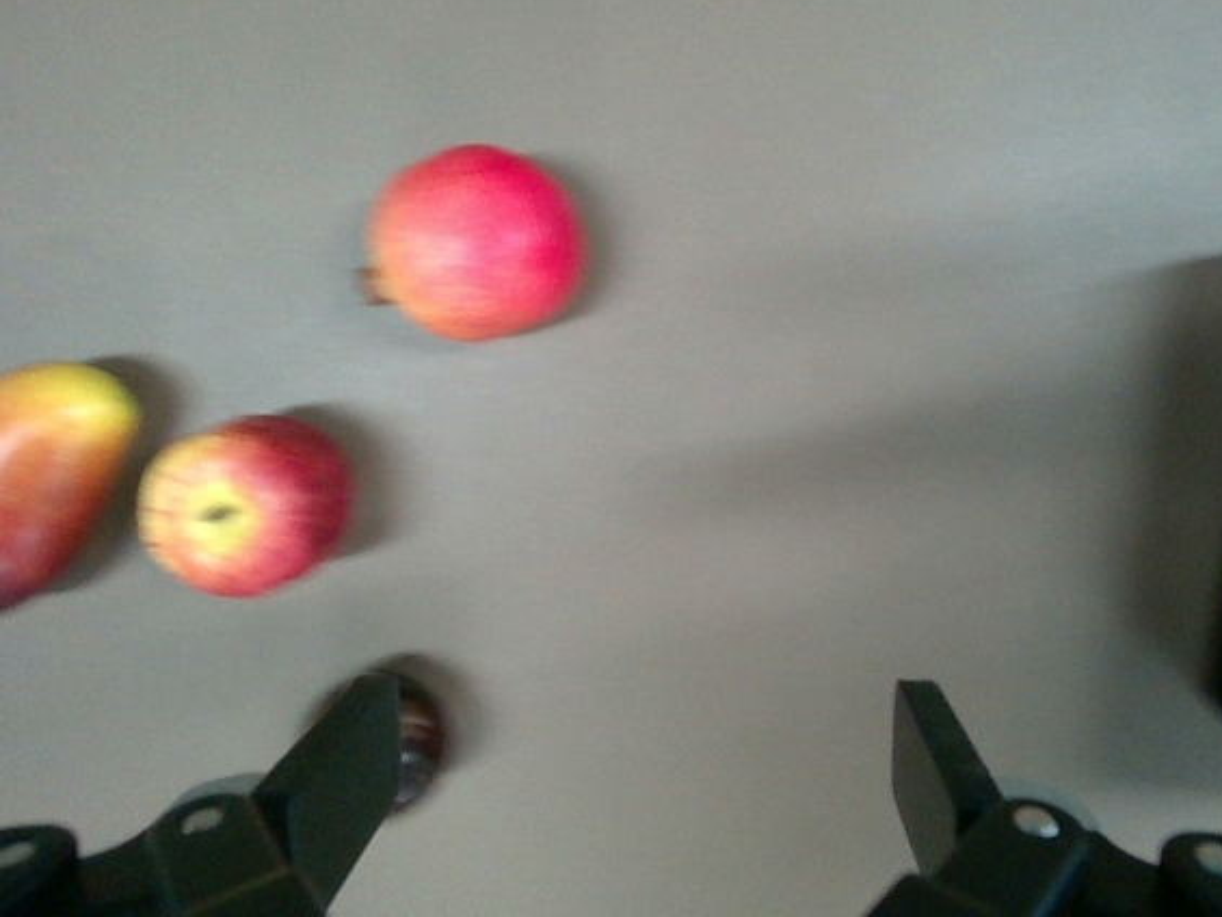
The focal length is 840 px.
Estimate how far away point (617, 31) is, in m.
0.356
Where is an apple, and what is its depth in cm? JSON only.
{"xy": [247, 500], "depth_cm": 31.0}
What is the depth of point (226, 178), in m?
0.359
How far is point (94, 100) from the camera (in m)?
0.354
